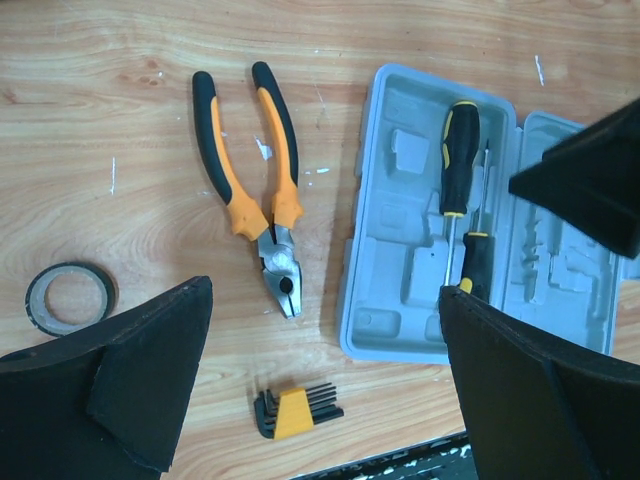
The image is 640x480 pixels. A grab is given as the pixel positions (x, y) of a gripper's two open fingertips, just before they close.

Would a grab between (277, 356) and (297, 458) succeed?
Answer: Yes

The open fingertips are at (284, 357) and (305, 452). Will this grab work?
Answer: Yes

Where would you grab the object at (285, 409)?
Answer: [[291, 366], [304, 443]]

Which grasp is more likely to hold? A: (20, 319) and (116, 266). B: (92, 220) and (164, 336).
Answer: A

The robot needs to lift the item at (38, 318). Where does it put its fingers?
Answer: [[49, 246], [94, 337]]

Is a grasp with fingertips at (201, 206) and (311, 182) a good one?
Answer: Yes

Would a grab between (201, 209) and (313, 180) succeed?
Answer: Yes

